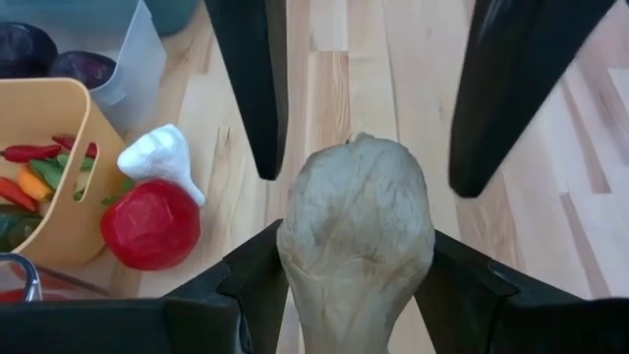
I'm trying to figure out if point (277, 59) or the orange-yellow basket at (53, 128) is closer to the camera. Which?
point (277, 59)
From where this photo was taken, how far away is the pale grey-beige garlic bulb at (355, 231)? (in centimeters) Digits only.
7.1
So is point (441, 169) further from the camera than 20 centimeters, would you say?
Yes
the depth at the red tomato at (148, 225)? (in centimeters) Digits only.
21.6
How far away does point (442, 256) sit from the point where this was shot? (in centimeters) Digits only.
7.8
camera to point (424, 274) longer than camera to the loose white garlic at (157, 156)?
No
